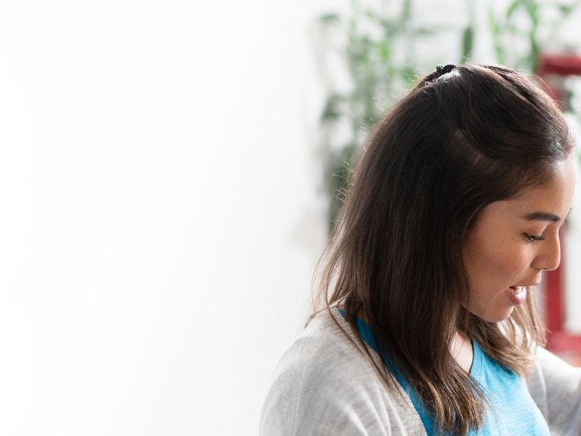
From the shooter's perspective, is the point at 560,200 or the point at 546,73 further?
the point at 546,73

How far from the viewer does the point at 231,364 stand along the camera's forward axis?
7.23 ft

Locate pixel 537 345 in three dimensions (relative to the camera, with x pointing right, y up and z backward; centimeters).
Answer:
(36, -19, -165)

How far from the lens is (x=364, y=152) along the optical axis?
1.40 m

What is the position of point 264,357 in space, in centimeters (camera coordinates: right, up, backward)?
(-5, -29, -241)

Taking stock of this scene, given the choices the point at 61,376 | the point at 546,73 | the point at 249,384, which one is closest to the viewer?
the point at 61,376

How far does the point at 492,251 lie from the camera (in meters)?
1.33

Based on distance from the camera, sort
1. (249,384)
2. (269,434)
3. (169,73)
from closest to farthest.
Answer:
(269,434), (169,73), (249,384)

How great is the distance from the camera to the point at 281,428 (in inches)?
50.3

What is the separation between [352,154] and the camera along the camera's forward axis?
2744mm

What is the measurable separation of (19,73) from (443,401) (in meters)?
0.68

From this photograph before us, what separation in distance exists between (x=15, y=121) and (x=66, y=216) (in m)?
0.17

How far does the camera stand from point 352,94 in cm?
276

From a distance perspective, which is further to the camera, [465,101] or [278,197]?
[278,197]

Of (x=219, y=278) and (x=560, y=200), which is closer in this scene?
(x=560, y=200)

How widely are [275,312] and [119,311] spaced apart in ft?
2.48

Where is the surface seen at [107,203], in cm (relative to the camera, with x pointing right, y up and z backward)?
(-27, 2, -171)

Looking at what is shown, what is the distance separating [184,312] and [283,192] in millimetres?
556

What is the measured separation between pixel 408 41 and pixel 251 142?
2.75 feet

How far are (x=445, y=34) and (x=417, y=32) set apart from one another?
0.60 ft

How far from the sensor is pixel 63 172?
62.7 inches

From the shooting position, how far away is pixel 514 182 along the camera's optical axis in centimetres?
130

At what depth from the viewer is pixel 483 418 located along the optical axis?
4.55ft
